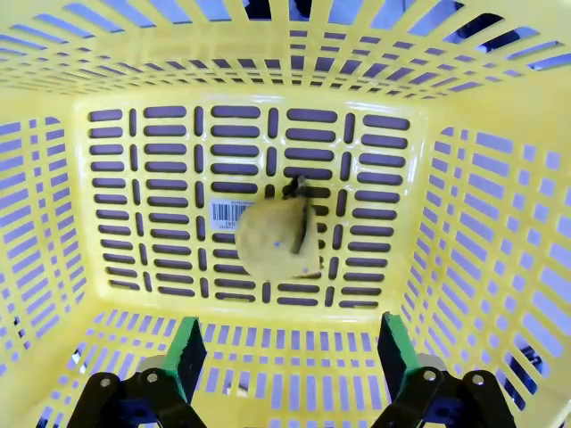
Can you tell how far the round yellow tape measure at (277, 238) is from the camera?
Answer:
About 20.9 cm.
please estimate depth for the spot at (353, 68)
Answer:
Maybe 13.4 cm.
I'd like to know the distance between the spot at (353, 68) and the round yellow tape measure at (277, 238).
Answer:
Approximately 11.6 cm.
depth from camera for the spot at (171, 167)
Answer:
23.4 cm or so.
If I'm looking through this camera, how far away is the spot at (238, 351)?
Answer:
Its depth is about 24.1 cm.
